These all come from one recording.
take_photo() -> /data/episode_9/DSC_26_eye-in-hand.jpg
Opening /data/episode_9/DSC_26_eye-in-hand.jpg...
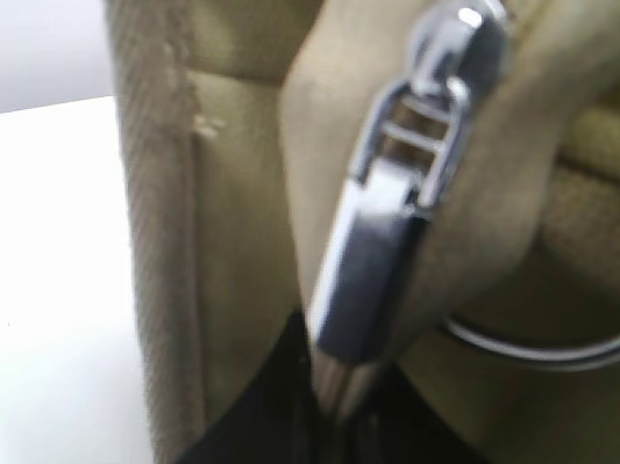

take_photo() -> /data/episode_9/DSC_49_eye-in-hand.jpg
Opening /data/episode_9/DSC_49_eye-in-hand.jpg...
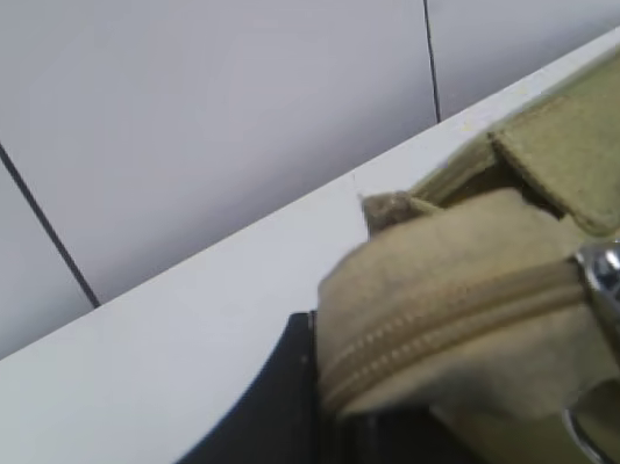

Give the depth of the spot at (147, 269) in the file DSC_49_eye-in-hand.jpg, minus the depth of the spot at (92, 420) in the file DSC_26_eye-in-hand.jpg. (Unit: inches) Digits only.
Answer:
11.0
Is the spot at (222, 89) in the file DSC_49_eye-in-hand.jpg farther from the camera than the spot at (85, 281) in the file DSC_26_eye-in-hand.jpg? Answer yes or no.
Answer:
yes
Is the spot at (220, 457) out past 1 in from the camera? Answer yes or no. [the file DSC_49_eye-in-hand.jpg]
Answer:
yes
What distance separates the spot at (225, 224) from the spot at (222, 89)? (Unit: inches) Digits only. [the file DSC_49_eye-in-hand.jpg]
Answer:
4.7
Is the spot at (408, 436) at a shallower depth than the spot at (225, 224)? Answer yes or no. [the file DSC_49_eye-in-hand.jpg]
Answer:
yes
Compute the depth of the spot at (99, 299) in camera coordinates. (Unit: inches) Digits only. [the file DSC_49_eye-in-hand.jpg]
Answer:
17.8
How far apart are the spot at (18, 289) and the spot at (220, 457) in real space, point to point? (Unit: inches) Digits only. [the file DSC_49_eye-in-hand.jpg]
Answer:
15.5
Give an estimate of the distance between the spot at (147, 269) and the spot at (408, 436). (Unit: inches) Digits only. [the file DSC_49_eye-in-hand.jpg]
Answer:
16.4
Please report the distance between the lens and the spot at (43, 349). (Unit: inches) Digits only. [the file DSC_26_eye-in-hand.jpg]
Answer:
8.2
